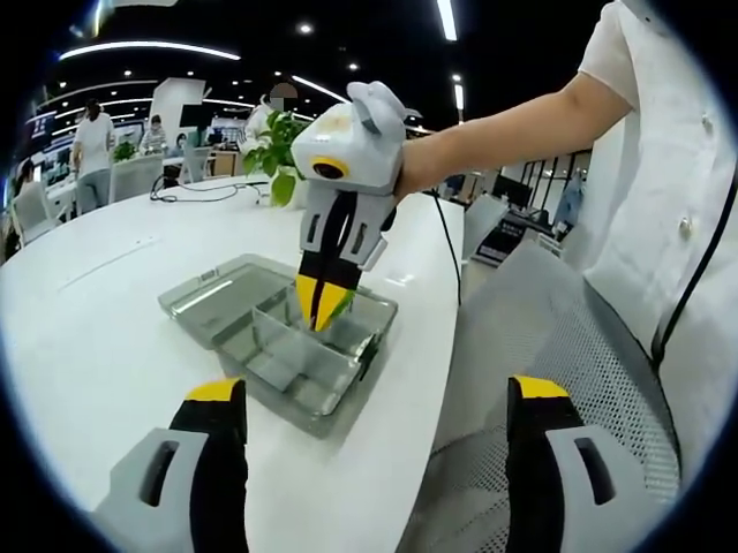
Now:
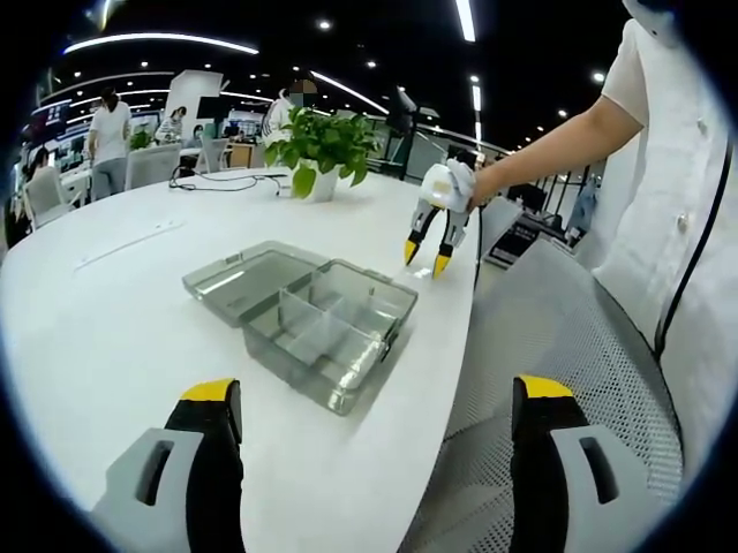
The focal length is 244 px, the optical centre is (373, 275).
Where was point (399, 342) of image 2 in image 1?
[379, 358]
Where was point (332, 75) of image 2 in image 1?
[314, 79]
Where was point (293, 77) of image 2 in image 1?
[274, 82]
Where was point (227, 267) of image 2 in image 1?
[203, 284]
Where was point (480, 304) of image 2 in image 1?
[468, 307]
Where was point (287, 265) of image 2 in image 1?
[263, 279]
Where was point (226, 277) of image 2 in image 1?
[201, 294]
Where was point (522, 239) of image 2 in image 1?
[509, 235]
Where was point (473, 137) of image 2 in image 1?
hidden
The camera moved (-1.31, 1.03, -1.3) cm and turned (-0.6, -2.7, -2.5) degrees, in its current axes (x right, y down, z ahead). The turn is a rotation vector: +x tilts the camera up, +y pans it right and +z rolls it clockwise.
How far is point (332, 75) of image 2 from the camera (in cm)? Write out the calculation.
Same point in image 1: (314, 79)
Lens distortion: too large to triangulate
Estimated depth ≈ 373.1 cm
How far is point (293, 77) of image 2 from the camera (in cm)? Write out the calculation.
Same point in image 1: (274, 82)
Lens distortion: too large to triangulate
Estimated depth ≈ 374.1 cm
